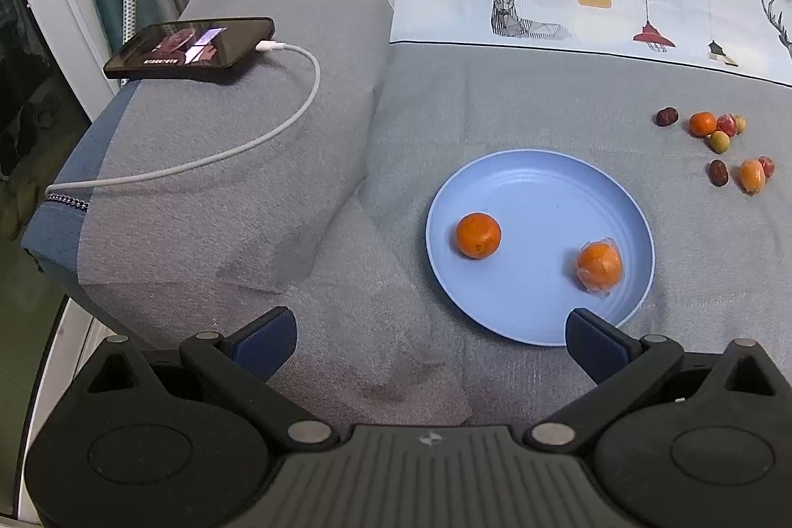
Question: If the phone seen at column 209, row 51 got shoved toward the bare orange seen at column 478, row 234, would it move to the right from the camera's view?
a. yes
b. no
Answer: a

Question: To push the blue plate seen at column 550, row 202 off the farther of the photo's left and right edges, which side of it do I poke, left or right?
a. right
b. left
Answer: a

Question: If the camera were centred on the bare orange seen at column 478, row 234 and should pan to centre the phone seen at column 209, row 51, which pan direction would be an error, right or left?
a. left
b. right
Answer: b

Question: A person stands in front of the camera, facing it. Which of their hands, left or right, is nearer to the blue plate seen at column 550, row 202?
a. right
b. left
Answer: b

